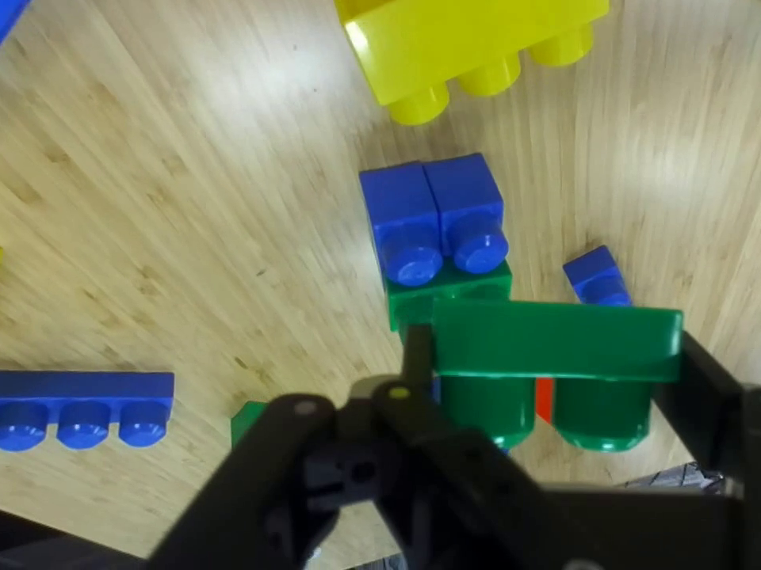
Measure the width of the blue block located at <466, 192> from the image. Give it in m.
0.030 metres.
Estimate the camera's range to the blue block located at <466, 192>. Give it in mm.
277 millimetres.
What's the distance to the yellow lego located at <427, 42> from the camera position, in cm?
20.8 centimetres.
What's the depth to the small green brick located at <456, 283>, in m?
0.280 metres.
